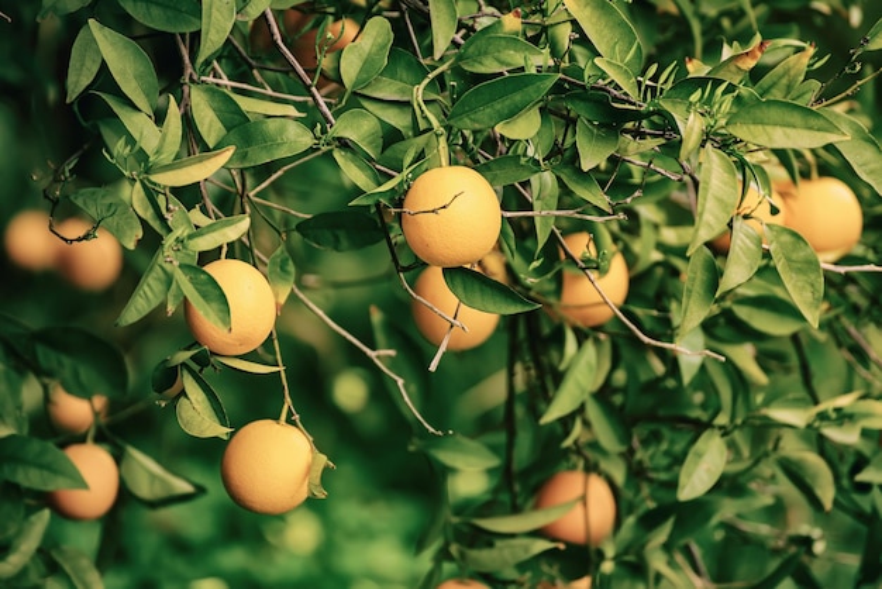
Which of these is closer to the viewer: the fruit stem at x=430, y=114 or the spot at x=798, y=407?
[A] the fruit stem at x=430, y=114 [B] the spot at x=798, y=407
[A]
Next: the spot at x=341, y=237 or the ripe orange at x=451, y=216, which is closer to the camera?
[A] the spot at x=341, y=237 [B] the ripe orange at x=451, y=216
[B]
Say whether the green leaf at x=784, y=126 is located less than 60 centimetres from the camera that shot this.
[A] Yes [B] No
[B]
Depth to the spot at x=798, y=258, please.
[A] 420 centimetres [B] 118 centimetres [C] 223 centimetres [D] 63 centimetres
[B]
What depth would a depth sensor at the camera report for the spot at x=713, y=179?
[A] 187 centimetres [B] 111 centimetres
[B]
need distance the fruit stem at x=430, y=114 to the ripe orange at x=451, y=216
[A] 4 centimetres [B] 8 centimetres
[B]
